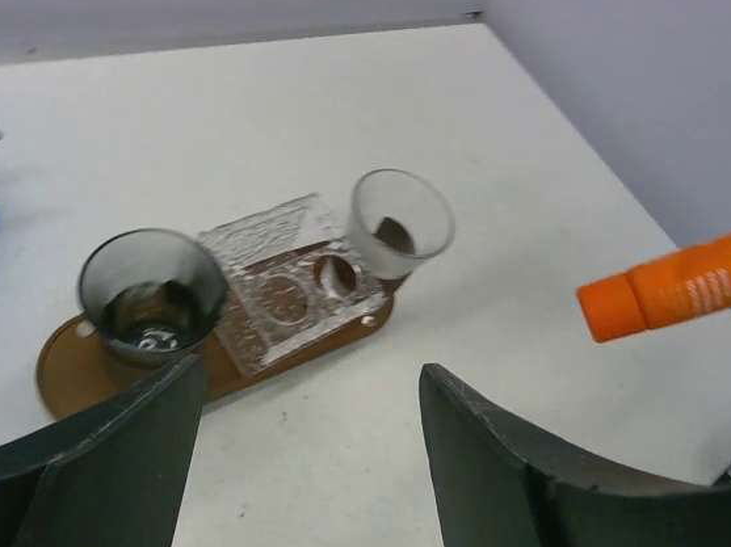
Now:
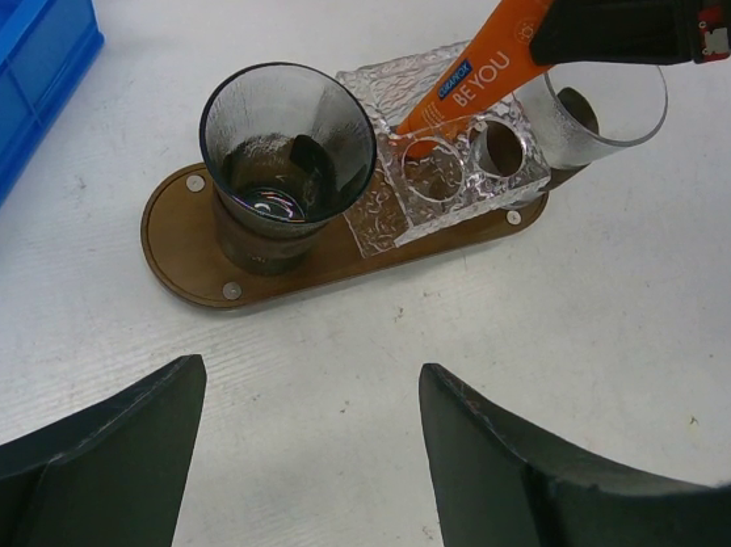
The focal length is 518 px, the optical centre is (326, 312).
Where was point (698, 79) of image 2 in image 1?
[498, 196]
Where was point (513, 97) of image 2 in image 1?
[343, 234]
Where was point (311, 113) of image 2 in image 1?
[175, 263]
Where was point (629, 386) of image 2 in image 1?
hidden
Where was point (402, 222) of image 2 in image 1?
[262, 338]
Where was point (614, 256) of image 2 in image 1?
[460, 341]
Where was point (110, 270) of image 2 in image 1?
[8, 418]
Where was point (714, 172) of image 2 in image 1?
[525, 264]
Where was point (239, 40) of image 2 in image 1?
[118, 206]
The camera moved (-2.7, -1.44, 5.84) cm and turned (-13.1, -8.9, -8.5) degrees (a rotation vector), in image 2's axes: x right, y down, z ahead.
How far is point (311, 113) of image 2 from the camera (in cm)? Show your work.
Same point in image 1: (175, 263)
Lens distortion: small
Without the rotation = (175, 263) rotated by (13.1, 8.9, 8.5) degrees = (271, 126)
Shift in x = 271 - 311 = -40 px
Pixels from centre = 271 - 326 = -55 px
Depth = (focal length · move right - pixels from centre · move ahead) / shift = (518 · (-2.7) - (-55) · 5.84) / (-40) = (-1398.6 - (-321.2)) / (-40) = -1077.4 / (-40) = 26.9 cm
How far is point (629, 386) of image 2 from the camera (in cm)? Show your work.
Same point in image 1: hidden, so can't triangulate
Depth ≈ 40.9 cm
